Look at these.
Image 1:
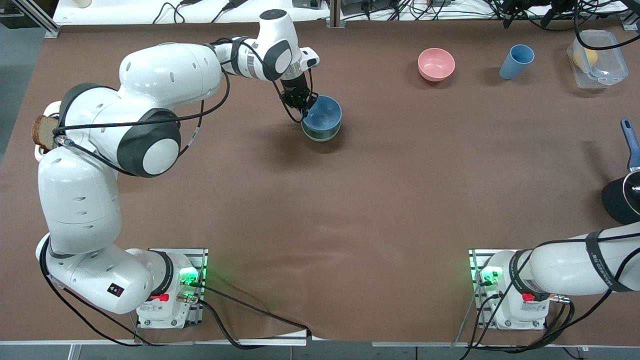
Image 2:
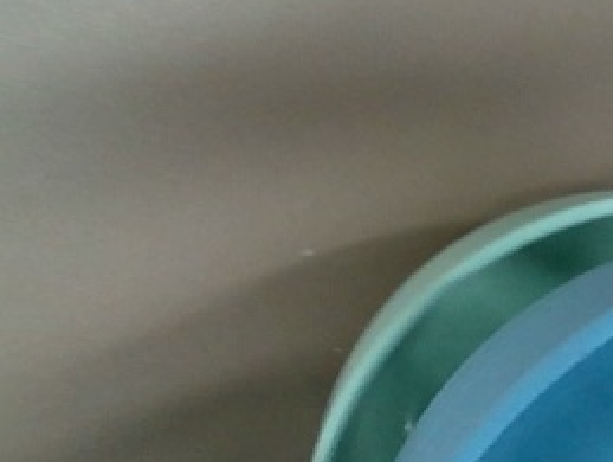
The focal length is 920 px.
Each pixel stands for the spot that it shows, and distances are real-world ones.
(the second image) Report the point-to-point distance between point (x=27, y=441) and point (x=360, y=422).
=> Approximately 0.080 m.
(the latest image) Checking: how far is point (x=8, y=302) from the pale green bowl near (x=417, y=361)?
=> Approximately 0.091 m.
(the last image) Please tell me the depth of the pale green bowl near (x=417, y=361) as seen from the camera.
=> Approximately 0.201 m.
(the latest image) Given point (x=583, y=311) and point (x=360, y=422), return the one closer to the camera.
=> Point (x=583, y=311).
